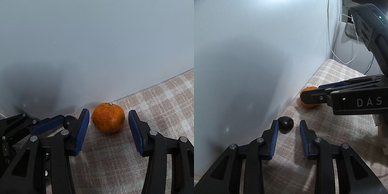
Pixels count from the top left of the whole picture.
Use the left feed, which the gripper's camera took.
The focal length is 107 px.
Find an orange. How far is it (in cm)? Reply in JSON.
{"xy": [108, 120], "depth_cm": 12.4}
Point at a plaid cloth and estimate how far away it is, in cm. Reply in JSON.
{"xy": [185, 114], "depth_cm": 12.5}
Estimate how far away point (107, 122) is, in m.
0.123
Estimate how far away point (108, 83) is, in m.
0.156
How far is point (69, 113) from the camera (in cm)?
18.5
